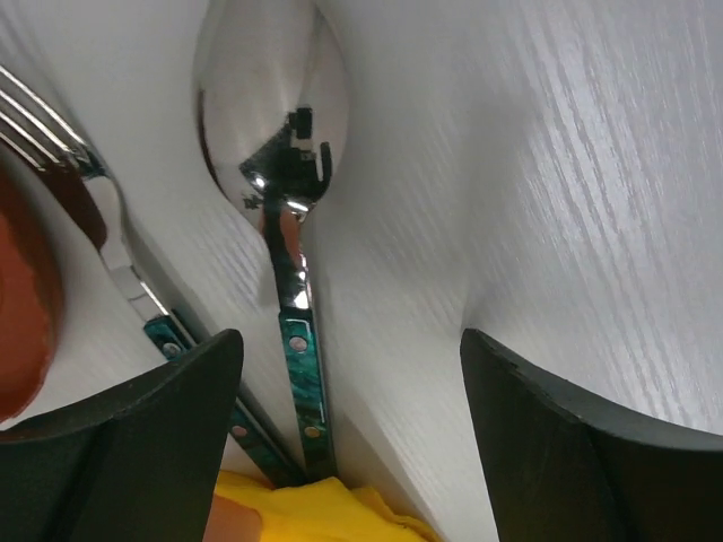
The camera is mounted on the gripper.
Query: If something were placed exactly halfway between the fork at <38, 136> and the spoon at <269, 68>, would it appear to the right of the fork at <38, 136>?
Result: yes
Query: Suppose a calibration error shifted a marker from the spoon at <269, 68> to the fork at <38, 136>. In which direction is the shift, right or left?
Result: left
